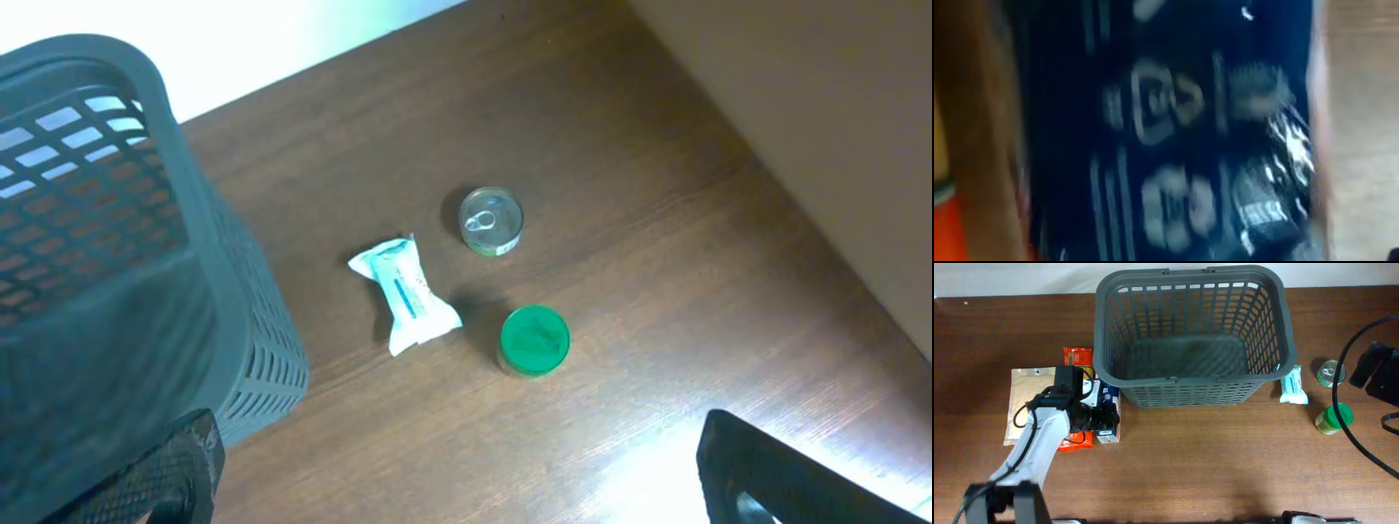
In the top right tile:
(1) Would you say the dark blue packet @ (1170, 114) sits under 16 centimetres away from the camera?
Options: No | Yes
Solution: Yes
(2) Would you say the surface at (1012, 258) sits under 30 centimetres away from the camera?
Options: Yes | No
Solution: Yes
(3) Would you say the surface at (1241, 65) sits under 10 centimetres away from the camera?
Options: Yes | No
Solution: Yes
